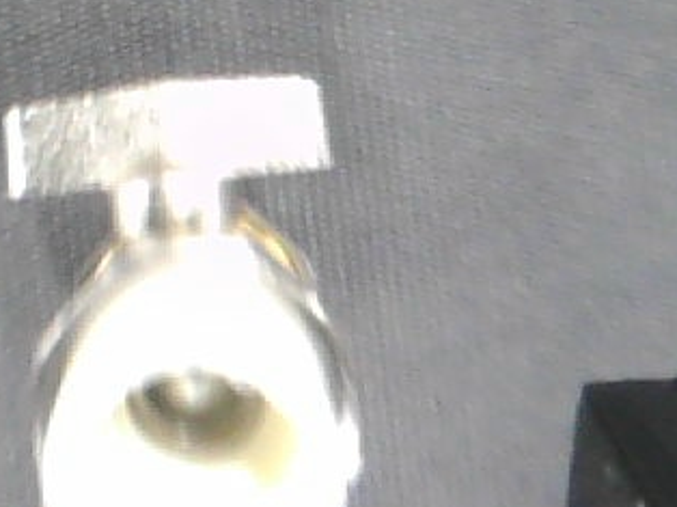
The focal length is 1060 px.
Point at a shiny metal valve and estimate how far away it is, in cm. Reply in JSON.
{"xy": [197, 430], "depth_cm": 16.3}
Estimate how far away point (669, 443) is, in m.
0.094
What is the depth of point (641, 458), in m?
0.093
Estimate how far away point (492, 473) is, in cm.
21.7
